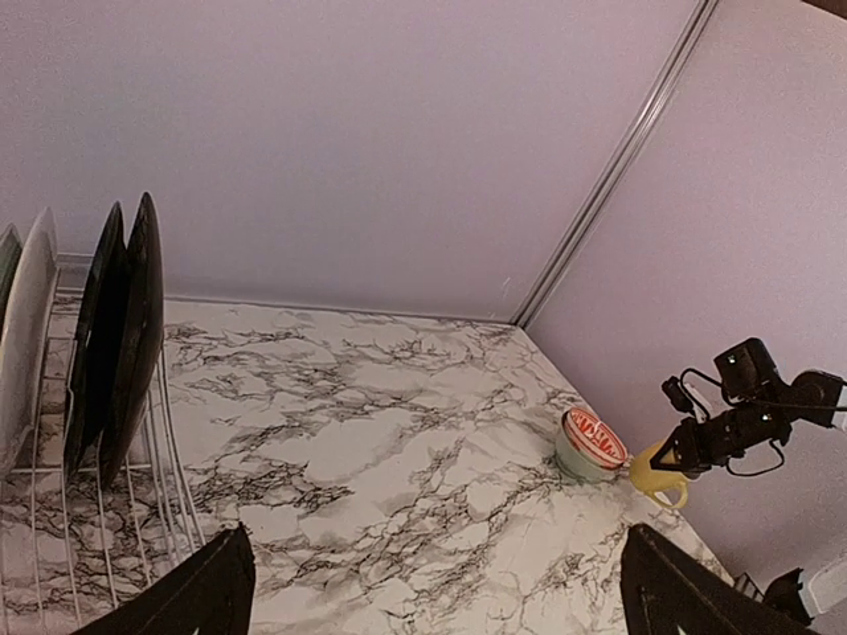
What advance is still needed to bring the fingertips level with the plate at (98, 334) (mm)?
around 125 mm
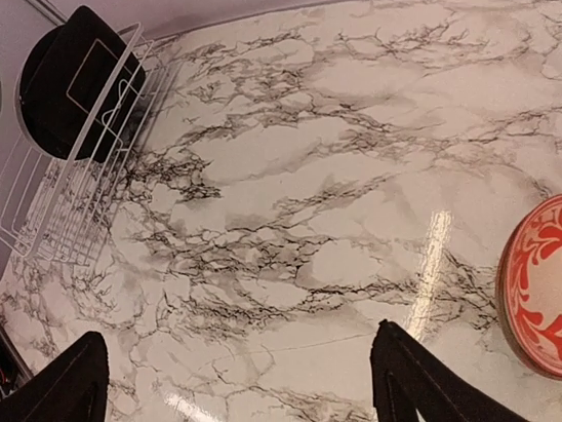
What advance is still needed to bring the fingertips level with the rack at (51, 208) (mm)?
around 308 mm
